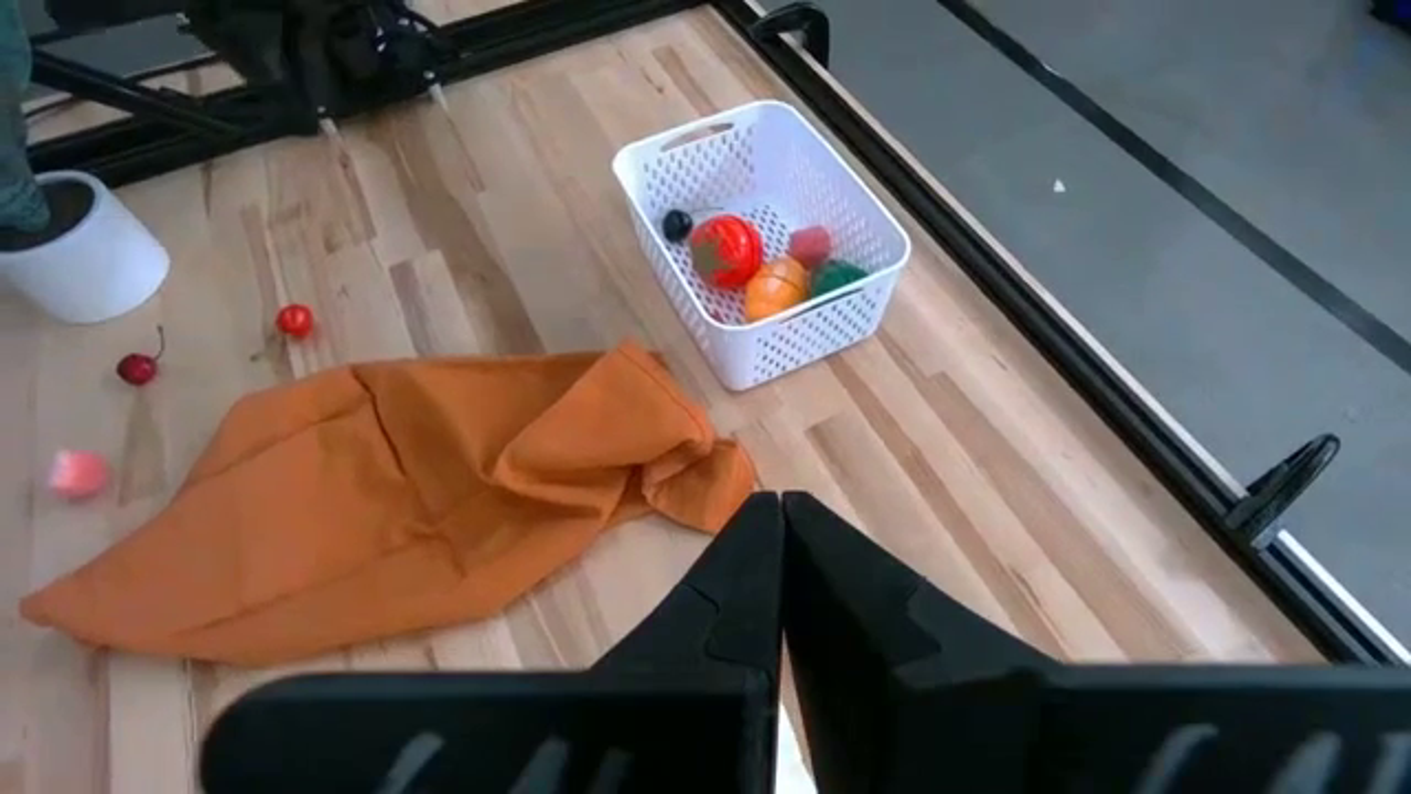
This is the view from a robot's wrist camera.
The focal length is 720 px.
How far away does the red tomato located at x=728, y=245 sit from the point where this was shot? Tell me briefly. The range from the camera to the red tomato located at x=728, y=245 is 516 mm.
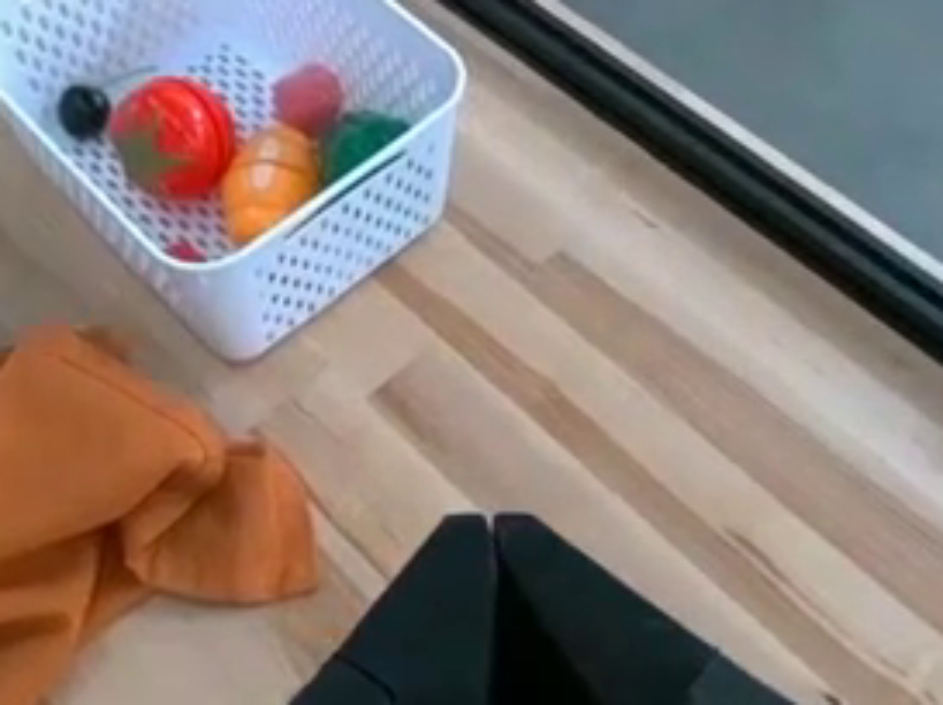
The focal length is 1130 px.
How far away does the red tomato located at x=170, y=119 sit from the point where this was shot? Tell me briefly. The range from the camera to the red tomato located at x=170, y=119 is 484 mm.
